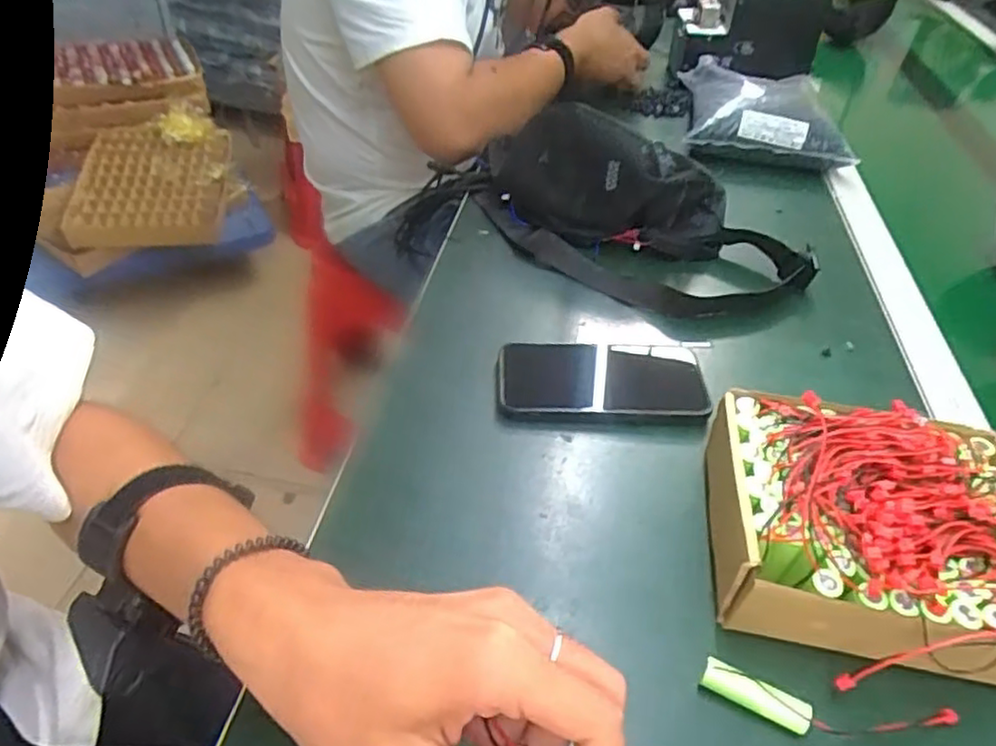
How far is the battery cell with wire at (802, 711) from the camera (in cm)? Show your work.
Edges: (705, 669), (957, 724)
Actual size ≈ 12.2 cm
Size in the image = √((957 − 705)² + (724 − 669)²) = 258 px
Focal length ≈ 660 px
Distance from the camera = focal length × actual size / size in the image = 660 × 12.2 / 258 = 31.2 cm
